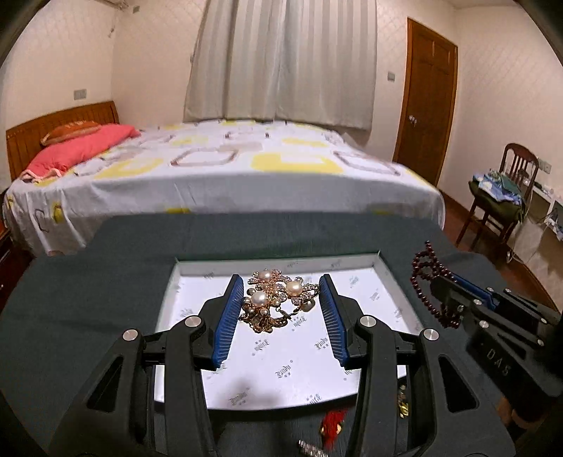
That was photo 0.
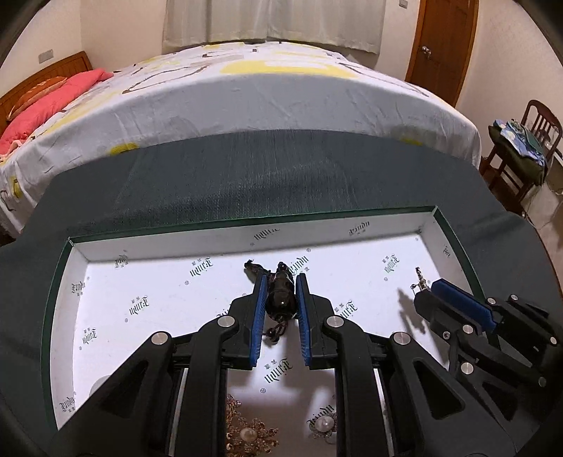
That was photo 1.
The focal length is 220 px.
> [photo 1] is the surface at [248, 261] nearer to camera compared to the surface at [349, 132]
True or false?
true
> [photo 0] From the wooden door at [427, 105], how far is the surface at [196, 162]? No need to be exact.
They're about 95 in apart.
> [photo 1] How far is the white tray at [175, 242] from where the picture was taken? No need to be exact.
It's about 6 in away.
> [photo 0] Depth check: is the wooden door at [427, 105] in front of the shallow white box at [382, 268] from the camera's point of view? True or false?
false
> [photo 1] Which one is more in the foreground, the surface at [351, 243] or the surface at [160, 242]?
The nearer one is the surface at [160, 242].
